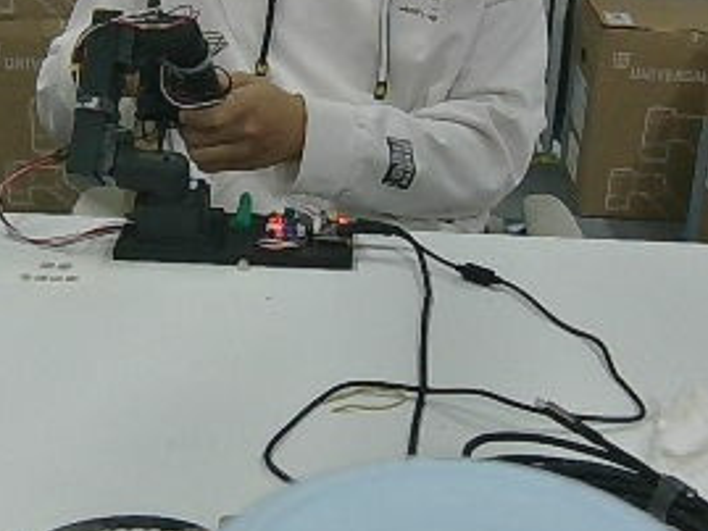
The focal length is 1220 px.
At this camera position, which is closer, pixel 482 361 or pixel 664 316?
pixel 482 361

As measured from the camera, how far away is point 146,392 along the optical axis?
32.03 inches

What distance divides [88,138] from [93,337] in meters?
0.202

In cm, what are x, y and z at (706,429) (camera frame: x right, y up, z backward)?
(22.6, -10.5, -79.1)

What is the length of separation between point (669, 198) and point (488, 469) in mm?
2917

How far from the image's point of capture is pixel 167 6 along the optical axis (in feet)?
4.542

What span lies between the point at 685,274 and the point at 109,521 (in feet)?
1.801

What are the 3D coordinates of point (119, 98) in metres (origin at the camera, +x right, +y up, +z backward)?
(-0.201, 0.143, -1.042)

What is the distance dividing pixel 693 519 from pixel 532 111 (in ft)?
2.651

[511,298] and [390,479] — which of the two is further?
[511,298]

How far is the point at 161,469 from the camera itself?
2.417 feet

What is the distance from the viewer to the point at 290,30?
135.8 cm

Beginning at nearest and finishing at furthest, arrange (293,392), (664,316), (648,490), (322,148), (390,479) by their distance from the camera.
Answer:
(390,479), (648,490), (293,392), (664,316), (322,148)

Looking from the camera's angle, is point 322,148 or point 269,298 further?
point 322,148

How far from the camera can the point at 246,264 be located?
1002mm

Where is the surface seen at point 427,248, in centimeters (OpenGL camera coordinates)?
(6.2, 1.5, -103.6)

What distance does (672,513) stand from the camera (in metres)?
0.694

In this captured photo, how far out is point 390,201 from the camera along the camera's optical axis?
1313 mm

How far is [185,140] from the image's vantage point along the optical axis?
1149 millimetres

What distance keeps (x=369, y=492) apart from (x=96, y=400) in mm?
689

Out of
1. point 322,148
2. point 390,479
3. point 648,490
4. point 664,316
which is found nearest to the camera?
point 390,479

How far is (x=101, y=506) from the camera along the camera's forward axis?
702 millimetres

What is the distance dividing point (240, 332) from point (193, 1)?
59.9cm
